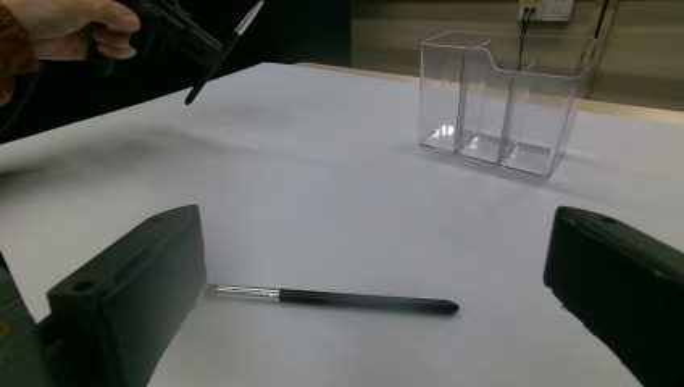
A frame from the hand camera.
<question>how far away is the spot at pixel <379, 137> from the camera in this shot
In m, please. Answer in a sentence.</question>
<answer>The spot at pixel <379, 137> sits 0.387m from the camera.</answer>
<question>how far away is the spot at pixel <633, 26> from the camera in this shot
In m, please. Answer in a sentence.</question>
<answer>The spot at pixel <633, 26> sits 1.158m from the camera.</answer>
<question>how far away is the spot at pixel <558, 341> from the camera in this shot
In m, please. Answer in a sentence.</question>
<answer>The spot at pixel <558, 341> sits 0.175m from the camera.</answer>
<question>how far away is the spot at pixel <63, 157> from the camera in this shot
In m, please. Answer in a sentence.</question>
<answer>The spot at pixel <63, 157> sits 0.414m from the camera.</answer>
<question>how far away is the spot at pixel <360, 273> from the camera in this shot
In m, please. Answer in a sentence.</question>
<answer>The spot at pixel <360, 273> sits 0.226m from the camera.</answer>
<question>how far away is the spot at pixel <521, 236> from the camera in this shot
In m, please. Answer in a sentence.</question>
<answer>The spot at pixel <521, 236> sits 0.240m from the camera.</answer>
